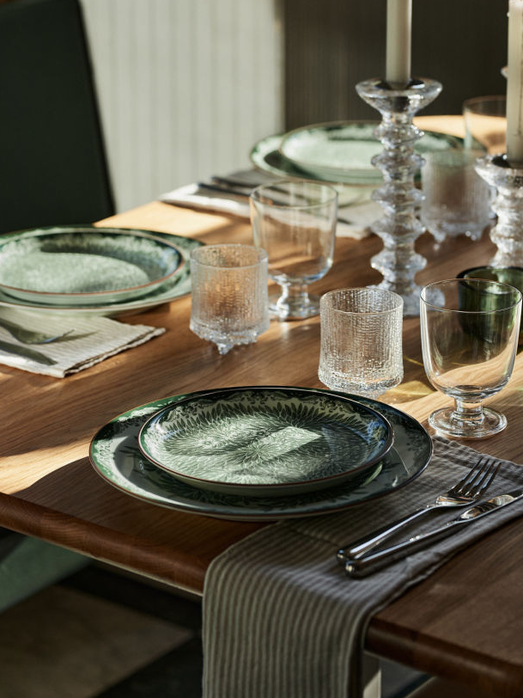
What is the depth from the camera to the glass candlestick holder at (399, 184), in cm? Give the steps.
Edges: (411, 80), (411, 316)
True size parallel to the image plane ≈ 23.2 cm
Size in the image = 316 − 80 = 236 px
Focal length ≈ 2160 px
Depth = focal length × true size ÷ size in the image = 2160 × 23.2 ÷ 236 = 212.3 cm
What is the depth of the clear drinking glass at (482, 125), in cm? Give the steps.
Edges: (489, 95), (489, 154)
True size parallel to the image plane ≈ 6.8 cm
Size in the image = 154 − 95 = 59 px
Depth = focal length × true size ÷ size in the image = 2160 × 6.8 ÷ 59 = 248.9 cm
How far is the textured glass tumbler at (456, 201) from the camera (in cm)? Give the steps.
Edges: (440, 150), (440, 242)
True size parallel to the image plane ≈ 10.0 cm
Size in the image = 242 − 150 = 92 px
Depth = focal length × true size ÷ size in the image = 2160 × 10.0 ÷ 92 = 234.8 cm
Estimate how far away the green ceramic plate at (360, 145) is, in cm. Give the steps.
Edges: (251, 149), (460, 148)
True size parallel to the image plane ≈ 25.6 cm
Size in the image = √((460 − 251)² + (149 − 148)²) = 209 px
Depth = focal length × true size ÷ size in the image = 2160 × 25.6 ÷ 209 = 264.6 cm
